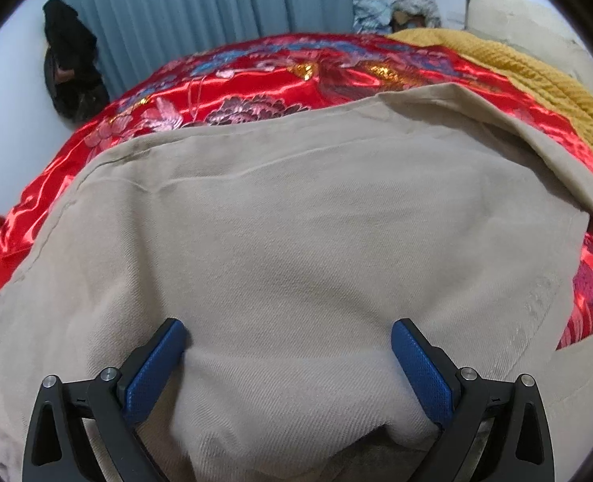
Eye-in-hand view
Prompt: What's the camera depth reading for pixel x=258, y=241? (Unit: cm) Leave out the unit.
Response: 11.2

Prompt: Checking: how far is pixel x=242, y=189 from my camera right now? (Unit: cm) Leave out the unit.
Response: 13.0

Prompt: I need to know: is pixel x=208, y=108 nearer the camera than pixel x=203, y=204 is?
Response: No.

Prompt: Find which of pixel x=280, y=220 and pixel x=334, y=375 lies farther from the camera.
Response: pixel x=280, y=220

